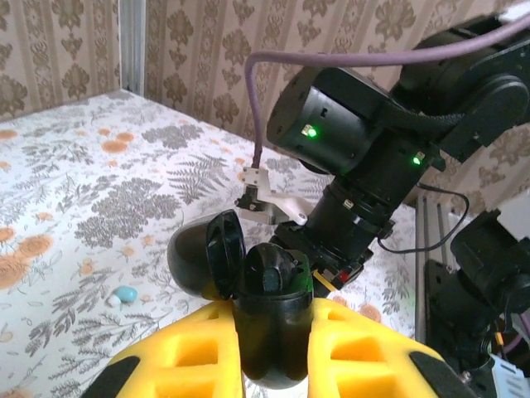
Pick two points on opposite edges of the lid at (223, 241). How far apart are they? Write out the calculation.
True span ≈ 2.0 cm
Edge pixels: (219, 213), (232, 291)
Apparent span = √((232 − 219)² + (291 − 213)²) = 79 px
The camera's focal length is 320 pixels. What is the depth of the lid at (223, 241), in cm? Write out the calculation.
Depth = focal length × true span / apparent span = 320 × 2.0 / 79 = 8.1 cm
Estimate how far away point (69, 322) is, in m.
0.302
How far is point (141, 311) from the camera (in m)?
0.329
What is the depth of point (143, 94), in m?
0.823
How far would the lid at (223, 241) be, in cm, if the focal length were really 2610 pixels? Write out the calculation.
Depth = focal length × true span / apparent span = 2610 × 2.0 / 79 = 66.1 cm
